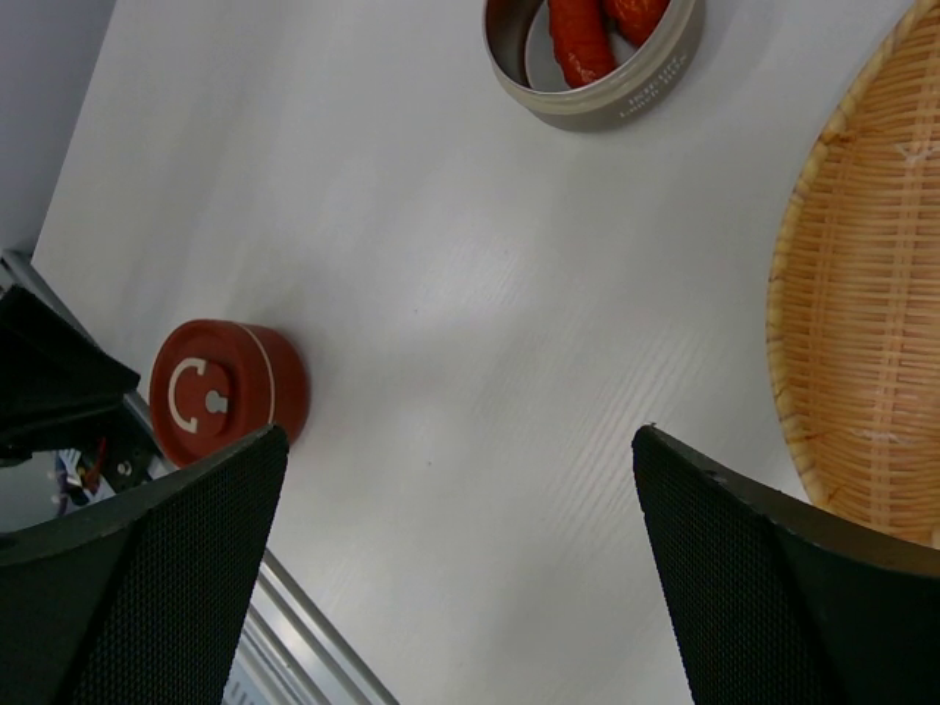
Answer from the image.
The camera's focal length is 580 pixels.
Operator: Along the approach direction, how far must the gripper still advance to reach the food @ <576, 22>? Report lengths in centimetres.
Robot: 26.7
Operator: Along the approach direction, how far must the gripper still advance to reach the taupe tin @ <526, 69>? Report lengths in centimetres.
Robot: 28.9
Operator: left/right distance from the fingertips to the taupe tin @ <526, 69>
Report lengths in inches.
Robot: 1.6 right
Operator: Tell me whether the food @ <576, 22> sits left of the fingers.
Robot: No
